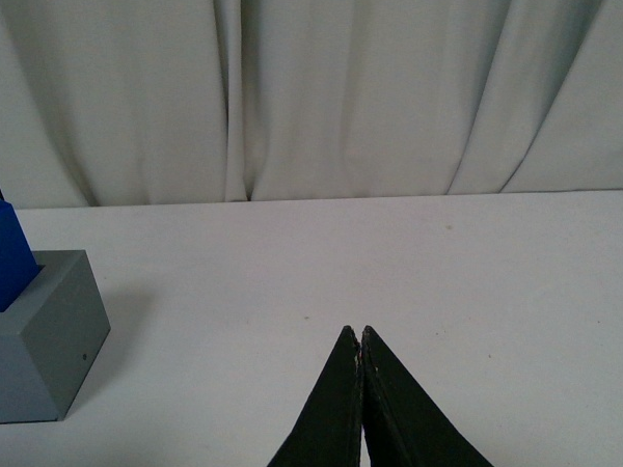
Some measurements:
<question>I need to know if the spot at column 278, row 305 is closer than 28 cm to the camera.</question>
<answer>No</answer>
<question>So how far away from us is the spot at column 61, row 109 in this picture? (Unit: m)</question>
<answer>Roughly 0.496 m</answer>
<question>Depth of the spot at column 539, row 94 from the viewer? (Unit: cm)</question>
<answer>Roughly 50.6 cm</answer>
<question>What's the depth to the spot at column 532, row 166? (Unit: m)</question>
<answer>Roughly 0.567 m</answer>
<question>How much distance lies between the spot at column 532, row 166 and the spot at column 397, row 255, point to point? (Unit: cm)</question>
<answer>Roughly 26.1 cm</answer>
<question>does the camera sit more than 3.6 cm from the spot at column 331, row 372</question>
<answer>Yes</answer>
